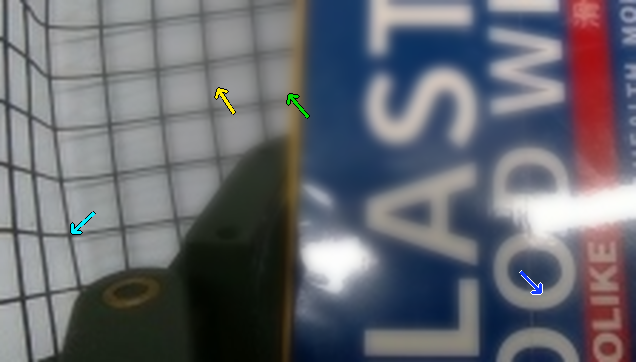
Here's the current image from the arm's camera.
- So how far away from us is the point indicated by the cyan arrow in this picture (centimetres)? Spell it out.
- seventeen centimetres
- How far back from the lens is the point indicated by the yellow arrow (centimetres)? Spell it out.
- seventeen centimetres
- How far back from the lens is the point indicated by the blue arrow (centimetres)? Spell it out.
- seven centimetres
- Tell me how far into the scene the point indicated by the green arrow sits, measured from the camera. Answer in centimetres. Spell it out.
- seventeen centimetres
